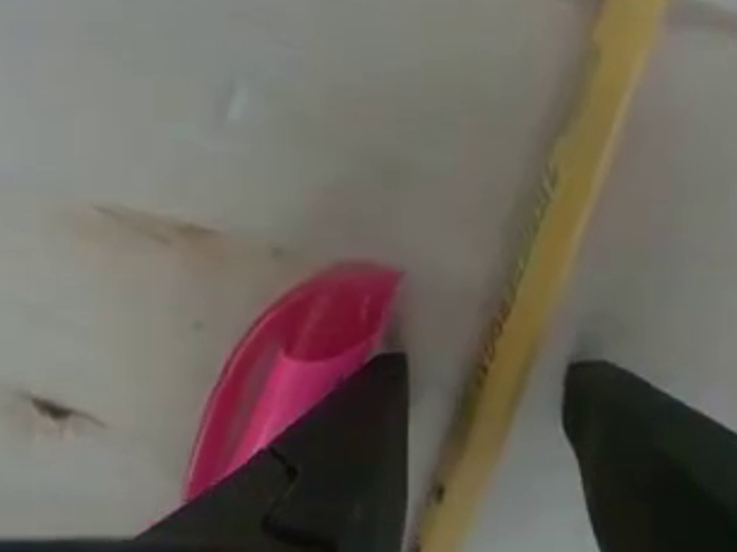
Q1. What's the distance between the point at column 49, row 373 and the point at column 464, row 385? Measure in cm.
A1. That's roughly 5.7 cm.

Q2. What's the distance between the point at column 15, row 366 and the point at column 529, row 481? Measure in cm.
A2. That's roughly 7.3 cm.

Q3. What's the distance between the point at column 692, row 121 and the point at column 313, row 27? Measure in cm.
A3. That's roughly 4.8 cm.

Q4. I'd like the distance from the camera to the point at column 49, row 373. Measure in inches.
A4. It's 4.4 in away.

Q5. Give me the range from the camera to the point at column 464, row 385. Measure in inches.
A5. It's roughly 4.2 in from the lens.

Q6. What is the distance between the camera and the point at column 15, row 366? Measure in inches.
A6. I'd say 4.4 in.

